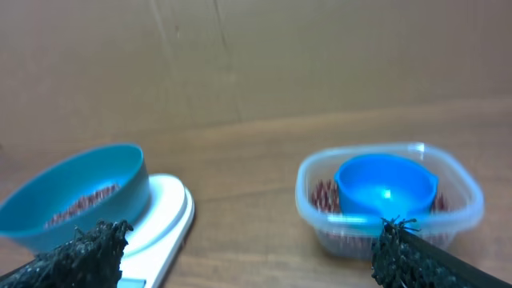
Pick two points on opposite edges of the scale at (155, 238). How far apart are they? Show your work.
Real span ≈ 6.3 cm
Edge pixels: (133, 226), (181, 245)
Span in the image = √((181 - 133)² + (245 - 226)²) = 52 px
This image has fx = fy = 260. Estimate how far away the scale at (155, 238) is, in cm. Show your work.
Distance = focal length · real span / span in the image = 260 · 6.3 / 52 = 31.5 cm
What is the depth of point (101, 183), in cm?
38.5
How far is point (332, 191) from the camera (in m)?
0.292
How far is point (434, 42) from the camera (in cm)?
48.3
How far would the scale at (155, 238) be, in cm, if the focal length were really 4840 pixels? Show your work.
Distance = focal length · real span / span in the image = 4840 · 6.3 / 52 = 586.4 cm
